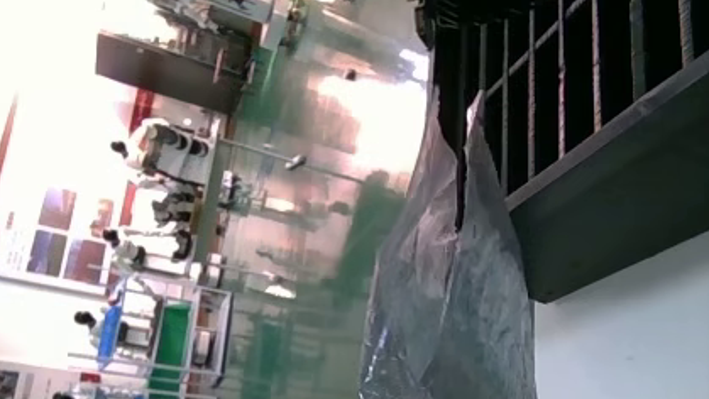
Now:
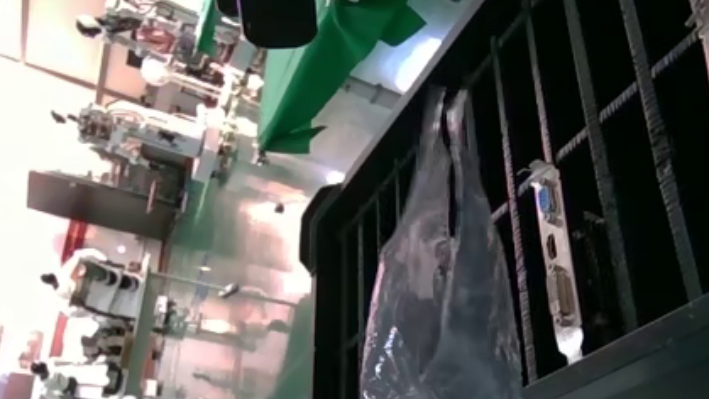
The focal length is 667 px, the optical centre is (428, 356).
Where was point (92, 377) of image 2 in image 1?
[159, 248]
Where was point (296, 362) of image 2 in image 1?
[360, 236]
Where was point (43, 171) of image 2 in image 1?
[111, 34]
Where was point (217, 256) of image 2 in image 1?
[282, 132]
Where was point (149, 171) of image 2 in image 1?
[217, 37]
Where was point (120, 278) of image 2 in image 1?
[191, 142]
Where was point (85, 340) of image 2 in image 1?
[156, 205]
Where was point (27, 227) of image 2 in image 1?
[97, 93]
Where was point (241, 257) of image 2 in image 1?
[307, 134]
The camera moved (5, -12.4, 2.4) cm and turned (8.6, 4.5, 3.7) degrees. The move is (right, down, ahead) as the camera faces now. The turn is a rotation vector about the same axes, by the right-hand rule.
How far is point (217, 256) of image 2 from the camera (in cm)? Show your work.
Same point in image 1: (282, 132)
Lens distortion: small
Corrected for the turn = (282, 132) rotated by (-8.6, -4.5, -3.7) degrees = (222, 247)
Disparity in y = 247 - 256 = -9 px, too small to triangulate
Depth ≈ 590.7 cm
